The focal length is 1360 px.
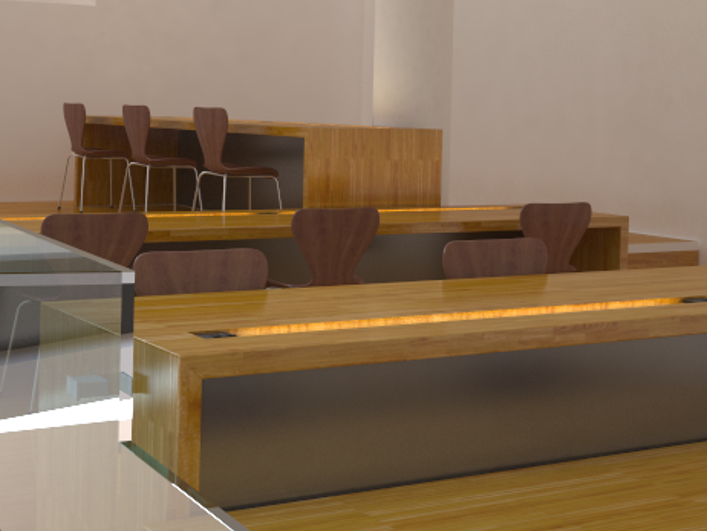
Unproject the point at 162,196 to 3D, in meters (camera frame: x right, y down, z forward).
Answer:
(-1.31, -0.48, 9.36)

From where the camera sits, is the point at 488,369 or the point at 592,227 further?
the point at 592,227

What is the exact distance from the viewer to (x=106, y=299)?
262cm

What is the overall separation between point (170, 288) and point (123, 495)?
1.08 metres

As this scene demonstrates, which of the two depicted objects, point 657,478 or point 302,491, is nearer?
point 302,491

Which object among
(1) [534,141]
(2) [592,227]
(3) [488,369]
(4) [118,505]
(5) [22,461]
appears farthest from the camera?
(1) [534,141]

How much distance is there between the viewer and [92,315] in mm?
2703

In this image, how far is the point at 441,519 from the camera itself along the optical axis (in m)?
2.68

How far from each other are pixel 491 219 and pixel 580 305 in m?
2.56

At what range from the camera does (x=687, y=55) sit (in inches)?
302

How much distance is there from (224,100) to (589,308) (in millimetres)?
6948

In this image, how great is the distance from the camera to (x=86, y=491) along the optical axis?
2.76 meters

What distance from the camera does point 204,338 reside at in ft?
9.16

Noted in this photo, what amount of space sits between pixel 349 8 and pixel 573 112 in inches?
105

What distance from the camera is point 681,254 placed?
7618mm

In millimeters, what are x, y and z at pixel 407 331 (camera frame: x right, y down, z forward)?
(117, 140, 2951)

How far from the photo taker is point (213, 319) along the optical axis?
3048 mm

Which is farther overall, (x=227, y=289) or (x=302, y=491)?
(x=227, y=289)

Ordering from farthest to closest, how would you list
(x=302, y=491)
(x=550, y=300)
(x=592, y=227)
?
(x=592, y=227)
(x=550, y=300)
(x=302, y=491)

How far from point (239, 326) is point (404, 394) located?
0.38 metres

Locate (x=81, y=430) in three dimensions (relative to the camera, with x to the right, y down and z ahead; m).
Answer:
(-0.55, 0.33, 2.79)

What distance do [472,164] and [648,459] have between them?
6418 mm

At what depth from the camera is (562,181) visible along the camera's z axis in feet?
28.4
